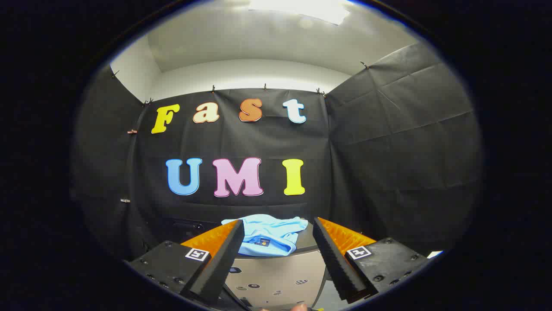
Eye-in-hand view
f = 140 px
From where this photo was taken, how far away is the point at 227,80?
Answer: Approx. 1484 millimetres.
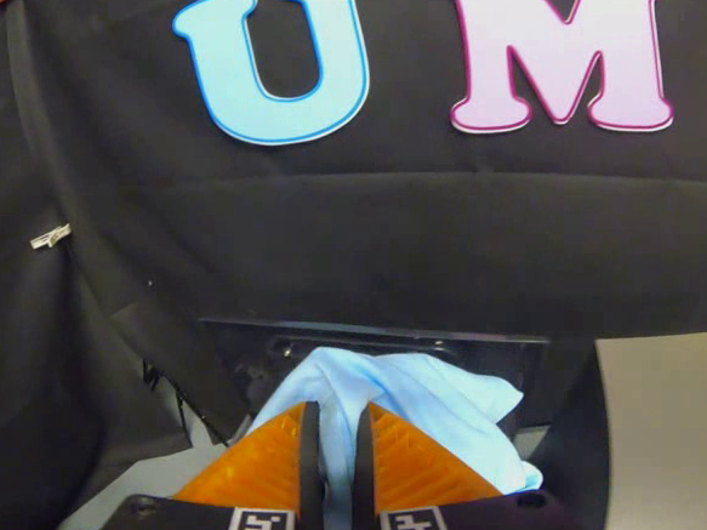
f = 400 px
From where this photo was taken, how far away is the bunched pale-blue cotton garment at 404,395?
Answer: Approx. 150 millimetres.
